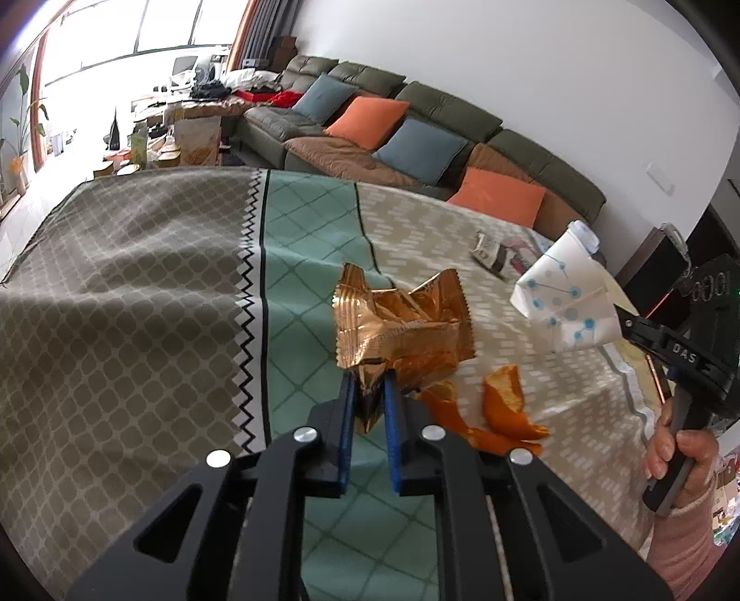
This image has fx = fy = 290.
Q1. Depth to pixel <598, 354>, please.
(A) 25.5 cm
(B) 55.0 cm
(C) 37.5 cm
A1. A

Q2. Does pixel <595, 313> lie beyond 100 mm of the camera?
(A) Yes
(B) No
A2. A

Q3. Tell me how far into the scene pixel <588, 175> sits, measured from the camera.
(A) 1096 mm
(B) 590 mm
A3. A

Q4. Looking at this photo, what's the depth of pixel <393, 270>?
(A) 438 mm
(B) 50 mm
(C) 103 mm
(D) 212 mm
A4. D

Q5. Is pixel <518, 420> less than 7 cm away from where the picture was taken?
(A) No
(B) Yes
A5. A

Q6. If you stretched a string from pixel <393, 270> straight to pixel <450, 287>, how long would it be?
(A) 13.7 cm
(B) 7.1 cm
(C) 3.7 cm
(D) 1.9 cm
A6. B

